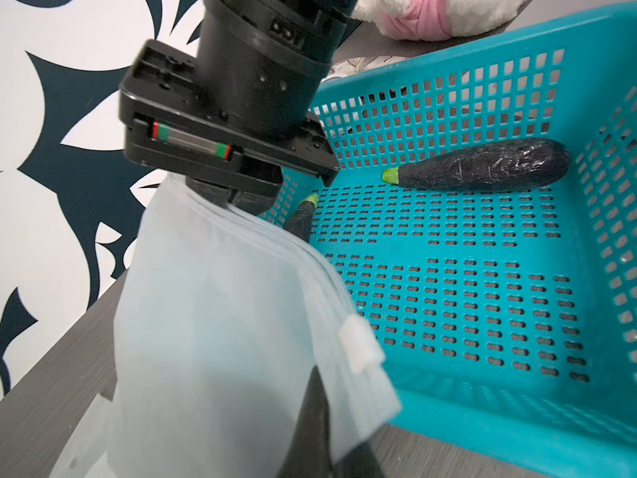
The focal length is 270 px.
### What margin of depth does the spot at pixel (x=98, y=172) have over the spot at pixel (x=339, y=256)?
11.6 cm

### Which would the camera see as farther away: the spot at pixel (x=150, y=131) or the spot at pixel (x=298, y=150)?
the spot at pixel (x=298, y=150)

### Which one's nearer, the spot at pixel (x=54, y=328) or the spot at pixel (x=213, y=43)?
the spot at pixel (x=213, y=43)

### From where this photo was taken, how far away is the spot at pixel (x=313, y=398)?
7.9 cm

